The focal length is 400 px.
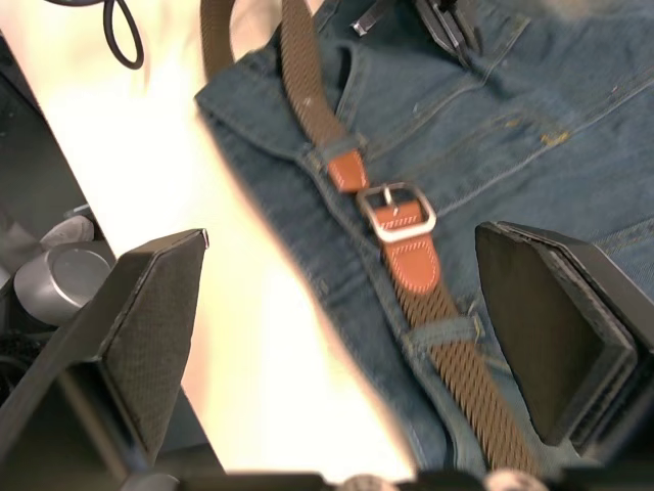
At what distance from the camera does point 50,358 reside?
0.06m

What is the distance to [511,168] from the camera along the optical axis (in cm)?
21.3

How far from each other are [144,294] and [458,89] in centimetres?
22.6

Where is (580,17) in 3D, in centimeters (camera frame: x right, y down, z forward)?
(15.0, -13.4, 23.7)

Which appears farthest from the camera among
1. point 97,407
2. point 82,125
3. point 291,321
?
point 82,125

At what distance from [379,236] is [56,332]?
149 millimetres

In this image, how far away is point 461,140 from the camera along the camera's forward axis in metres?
0.23

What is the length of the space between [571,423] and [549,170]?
179 millimetres

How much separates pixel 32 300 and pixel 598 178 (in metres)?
0.41

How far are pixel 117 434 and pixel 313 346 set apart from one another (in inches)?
5.57

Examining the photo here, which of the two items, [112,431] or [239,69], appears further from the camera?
[239,69]

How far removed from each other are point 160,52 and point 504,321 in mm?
282

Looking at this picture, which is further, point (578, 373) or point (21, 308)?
point (21, 308)

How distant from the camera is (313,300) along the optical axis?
8.15 inches

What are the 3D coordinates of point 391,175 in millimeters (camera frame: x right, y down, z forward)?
(35, -38, 225)

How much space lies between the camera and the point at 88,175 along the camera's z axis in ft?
0.85

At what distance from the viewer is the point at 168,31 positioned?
0.906 feet

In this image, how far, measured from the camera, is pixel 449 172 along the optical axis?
0.22 meters

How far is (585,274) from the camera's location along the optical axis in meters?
0.07

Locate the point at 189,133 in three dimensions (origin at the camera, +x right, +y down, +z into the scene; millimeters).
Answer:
(-88, -69, 252)

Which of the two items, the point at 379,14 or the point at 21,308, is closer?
the point at 379,14

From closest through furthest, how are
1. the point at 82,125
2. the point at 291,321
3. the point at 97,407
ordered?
the point at 97,407
the point at 291,321
the point at 82,125

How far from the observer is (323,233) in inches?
8.38
